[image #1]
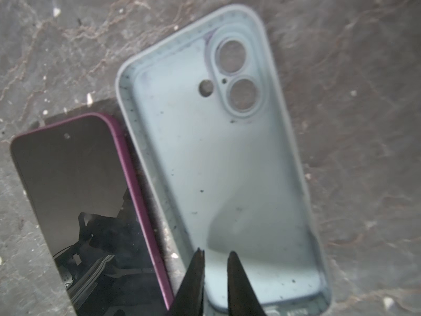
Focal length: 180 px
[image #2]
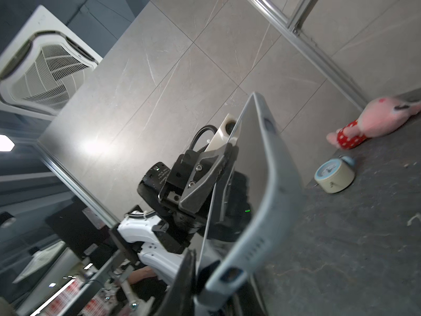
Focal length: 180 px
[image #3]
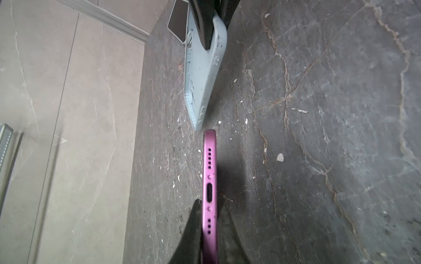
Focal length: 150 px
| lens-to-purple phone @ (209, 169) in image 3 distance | 8 centimeters. |
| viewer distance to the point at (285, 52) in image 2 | 73 centimeters. |
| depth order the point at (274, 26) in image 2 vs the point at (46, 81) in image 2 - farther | The point at (46, 81) in image 2. |
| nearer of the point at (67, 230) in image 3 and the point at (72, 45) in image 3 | The point at (67, 230) in image 3. |
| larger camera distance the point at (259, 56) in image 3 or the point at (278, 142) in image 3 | The point at (259, 56) in image 3. |
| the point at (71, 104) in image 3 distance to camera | 49 centimeters. |
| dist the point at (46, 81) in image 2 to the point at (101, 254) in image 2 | 184 centimeters. |
